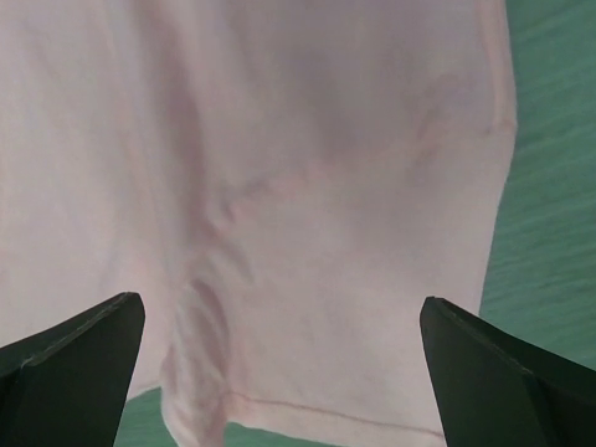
- Depth to the surface at (266, 271), please. [m] Digits only.
= 0.237
- How far is the surface at (237, 421) from the surface at (522, 1), in m? Digits only.
= 0.250
- between the surface at (487, 94) and the surface at (281, 299) which is further from camera
= surface at (281, 299)
- Relative to the camera, is the surface at (237, 333) farther off than the surface at (522, 1)? Return a boolean.
= true
- nearer the camera? the surface at (237, 421) or the surface at (360, 191)
= surface at (360, 191)
- Measure how far the surface at (487, 94) and the surface at (266, 271) are from each other. [m] Digits only.
= 0.124
